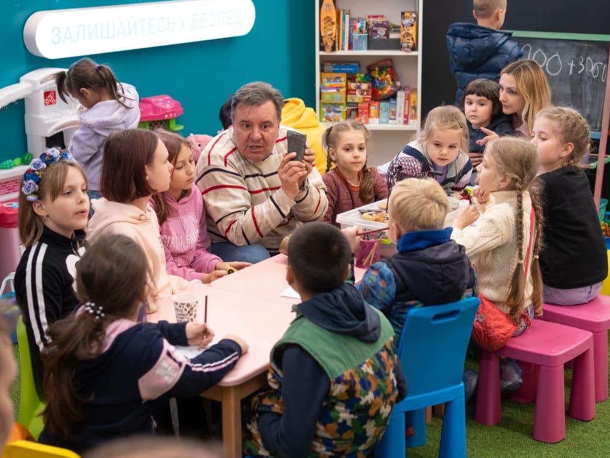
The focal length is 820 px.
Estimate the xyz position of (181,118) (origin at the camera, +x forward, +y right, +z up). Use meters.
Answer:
(5.93, -0.89, 0.79)

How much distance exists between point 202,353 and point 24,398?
611mm

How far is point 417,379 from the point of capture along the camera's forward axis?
266 centimetres

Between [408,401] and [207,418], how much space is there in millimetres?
683

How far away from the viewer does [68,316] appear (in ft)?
7.36

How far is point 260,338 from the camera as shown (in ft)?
8.15

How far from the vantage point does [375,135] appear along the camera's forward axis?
702 cm

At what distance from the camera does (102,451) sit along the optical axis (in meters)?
0.85

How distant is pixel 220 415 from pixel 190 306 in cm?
63

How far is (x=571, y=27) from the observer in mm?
6151

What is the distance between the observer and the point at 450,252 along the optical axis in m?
2.61

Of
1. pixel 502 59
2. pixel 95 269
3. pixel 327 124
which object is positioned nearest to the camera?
pixel 95 269

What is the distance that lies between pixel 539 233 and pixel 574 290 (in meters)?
0.41

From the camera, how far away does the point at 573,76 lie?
18.8 feet

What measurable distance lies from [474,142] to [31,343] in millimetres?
2993

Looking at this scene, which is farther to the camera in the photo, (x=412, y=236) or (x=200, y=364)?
(x=412, y=236)

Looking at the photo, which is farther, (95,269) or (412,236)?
(412,236)

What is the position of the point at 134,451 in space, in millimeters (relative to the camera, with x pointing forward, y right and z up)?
(783, -162, -211)

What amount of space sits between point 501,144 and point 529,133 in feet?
4.89

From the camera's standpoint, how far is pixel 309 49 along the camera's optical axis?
7067mm

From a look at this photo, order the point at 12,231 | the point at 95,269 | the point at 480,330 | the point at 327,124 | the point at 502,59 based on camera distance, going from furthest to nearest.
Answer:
the point at 327,124 → the point at 502,59 → the point at 12,231 → the point at 480,330 → the point at 95,269

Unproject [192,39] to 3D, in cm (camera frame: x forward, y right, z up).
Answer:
(575, -79, 132)
